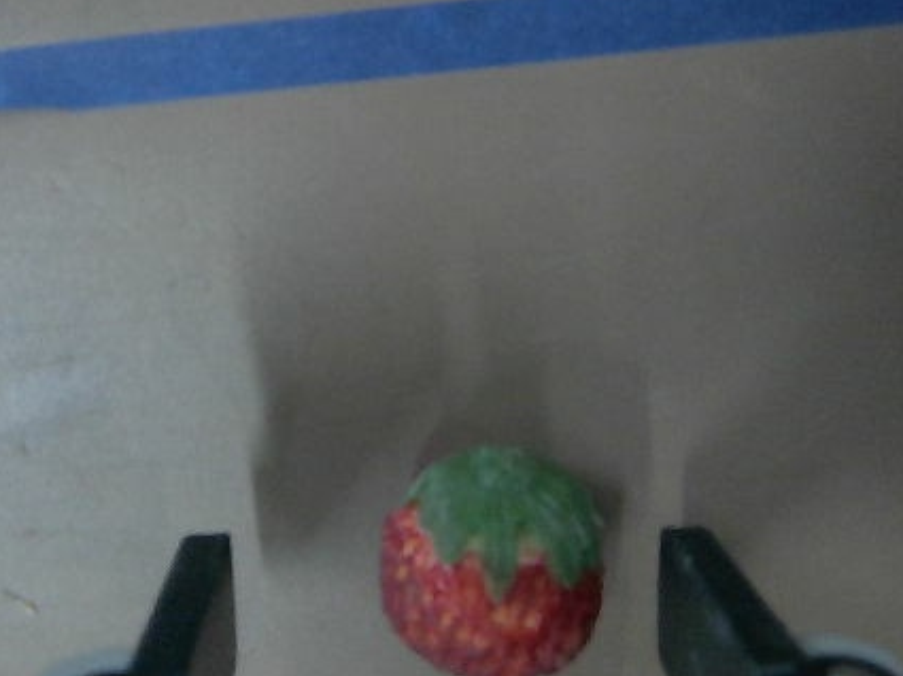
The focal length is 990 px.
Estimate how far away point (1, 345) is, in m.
0.15
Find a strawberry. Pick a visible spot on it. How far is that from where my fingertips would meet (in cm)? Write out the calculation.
Where the fingertips would meet: at (443, 577), depth ≈ 16.0 cm
Strawberry: at (489, 553), depth ≈ 13.2 cm
Ahead = object depth - fingertip depth = 13.2 - 16.0 = -2.8 cm
Right of the fingertips ≈ 0.4 cm
Down from the fingertips ≈ -1.4 cm
Straight-line distance = sqrt(ahead^2 + right^2 + down^2) = sqrt((-2.8)^2 + 0.4^2 + (-1.4)^2) = 3.2 cm
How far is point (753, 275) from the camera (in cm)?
14.6
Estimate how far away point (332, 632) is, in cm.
16.1
